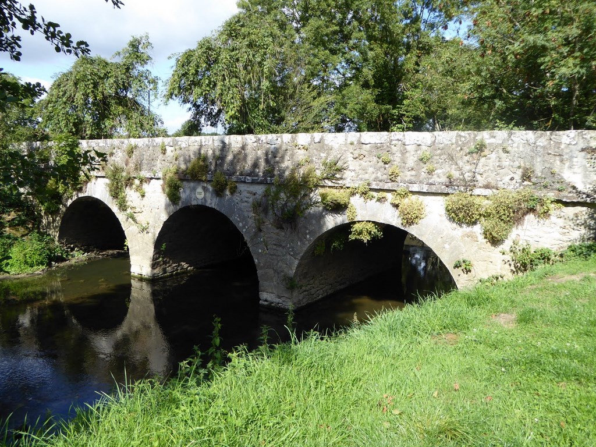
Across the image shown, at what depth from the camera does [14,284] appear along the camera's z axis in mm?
12359

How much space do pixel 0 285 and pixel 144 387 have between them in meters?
10.4

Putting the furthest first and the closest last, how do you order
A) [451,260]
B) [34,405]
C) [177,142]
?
[177,142], [451,260], [34,405]

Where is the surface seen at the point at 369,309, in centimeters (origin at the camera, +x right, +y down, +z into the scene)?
(174, 209, 1018)

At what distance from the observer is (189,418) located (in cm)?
355

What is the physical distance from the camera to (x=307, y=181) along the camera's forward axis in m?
8.79

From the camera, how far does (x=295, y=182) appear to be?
352 inches

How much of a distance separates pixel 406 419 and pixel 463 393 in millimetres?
623

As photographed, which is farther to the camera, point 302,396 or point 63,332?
point 63,332

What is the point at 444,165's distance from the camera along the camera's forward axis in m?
7.23

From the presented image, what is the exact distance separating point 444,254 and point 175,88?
13994 millimetres

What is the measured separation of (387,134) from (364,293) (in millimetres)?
5062

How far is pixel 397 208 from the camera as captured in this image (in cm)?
776

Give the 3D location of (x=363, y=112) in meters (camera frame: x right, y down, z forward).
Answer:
(2.64, -4.47, 16.98)

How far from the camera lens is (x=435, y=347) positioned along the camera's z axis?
457 centimetres

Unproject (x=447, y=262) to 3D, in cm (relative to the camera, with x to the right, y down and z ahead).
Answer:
(262, 69, 738)

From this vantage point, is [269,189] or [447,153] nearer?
[447,153]

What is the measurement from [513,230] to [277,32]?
14.9 meters

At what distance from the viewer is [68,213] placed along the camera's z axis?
14.8 meters

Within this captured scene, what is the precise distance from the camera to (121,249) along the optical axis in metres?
16.8

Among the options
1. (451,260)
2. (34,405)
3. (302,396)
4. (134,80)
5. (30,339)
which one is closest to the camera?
(302,396)

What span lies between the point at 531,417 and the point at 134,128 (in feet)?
61.4
